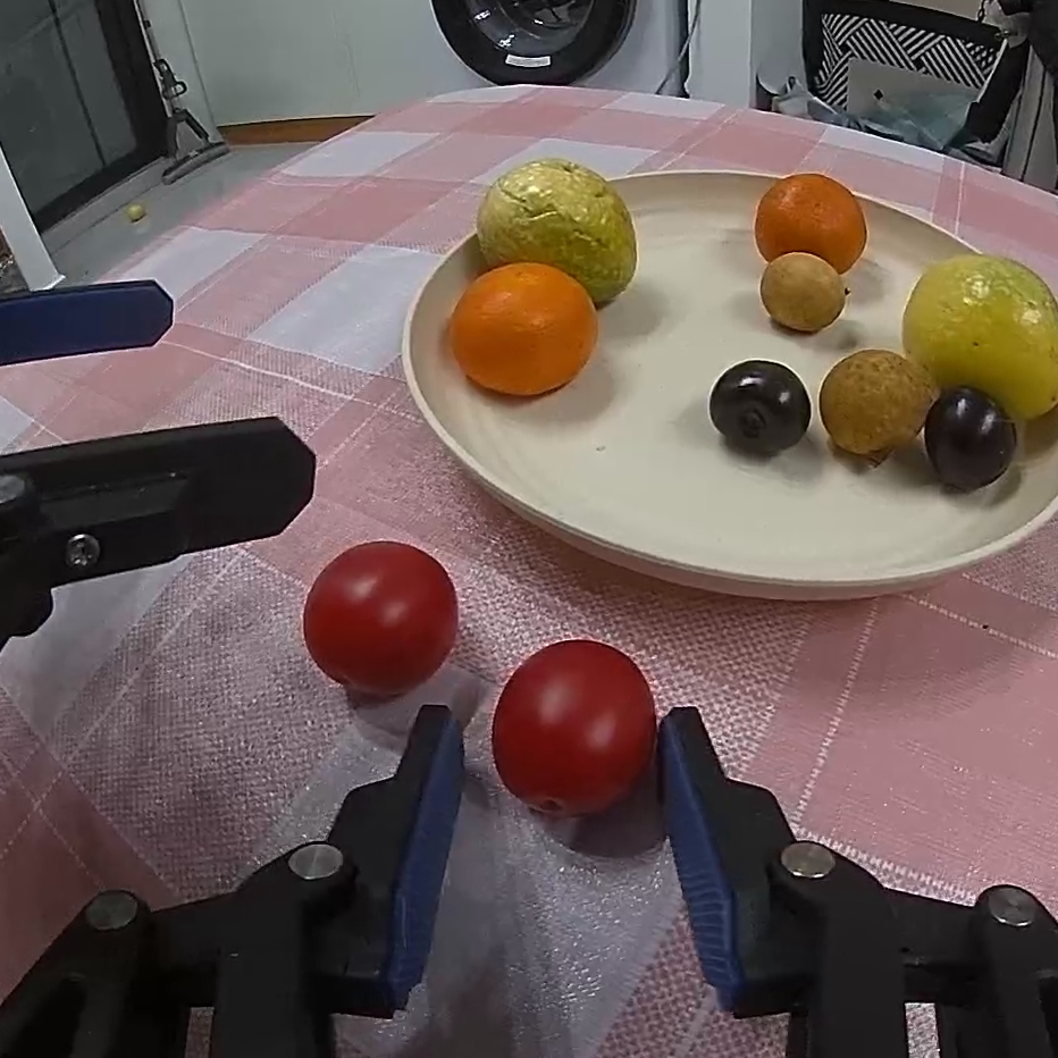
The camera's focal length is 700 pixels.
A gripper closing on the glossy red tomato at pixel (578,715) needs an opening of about 27 mm.
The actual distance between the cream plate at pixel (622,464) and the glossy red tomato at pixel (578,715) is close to 79 mm.
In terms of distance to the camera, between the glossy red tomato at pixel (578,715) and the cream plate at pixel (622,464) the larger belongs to the cream plate.
